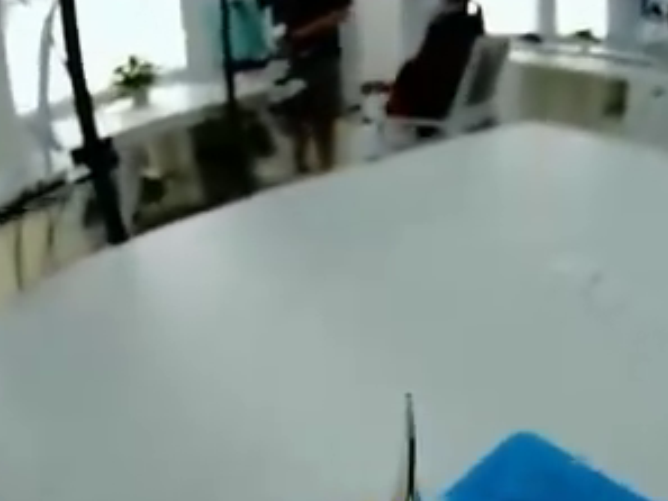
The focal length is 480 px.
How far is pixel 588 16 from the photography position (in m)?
4.66

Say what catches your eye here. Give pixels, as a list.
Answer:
- tweezers [410, 479]

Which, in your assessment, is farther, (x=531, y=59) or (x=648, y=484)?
(x=531, y=59)

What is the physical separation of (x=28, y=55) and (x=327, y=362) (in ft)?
12.70

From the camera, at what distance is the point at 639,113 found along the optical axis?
203.1 cm

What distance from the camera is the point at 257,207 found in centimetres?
67.7

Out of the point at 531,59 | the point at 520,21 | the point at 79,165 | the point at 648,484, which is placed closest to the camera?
the point at 648,484

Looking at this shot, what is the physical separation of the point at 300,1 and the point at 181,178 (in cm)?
120.5

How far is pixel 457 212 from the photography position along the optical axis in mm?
580

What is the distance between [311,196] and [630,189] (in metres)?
0.48

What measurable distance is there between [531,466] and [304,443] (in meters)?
0.15

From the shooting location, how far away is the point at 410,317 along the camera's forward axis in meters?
0.40

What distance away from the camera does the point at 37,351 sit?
416 millimetres

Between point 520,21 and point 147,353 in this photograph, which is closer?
point 147,353

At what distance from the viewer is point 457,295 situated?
0.42 metres

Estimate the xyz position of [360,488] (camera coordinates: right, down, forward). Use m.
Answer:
(0.012, 0.137, 0.251)

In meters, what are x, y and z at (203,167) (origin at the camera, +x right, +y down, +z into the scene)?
(-0.736, -0.465, 2.582)

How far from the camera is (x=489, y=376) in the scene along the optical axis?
319 millimetres
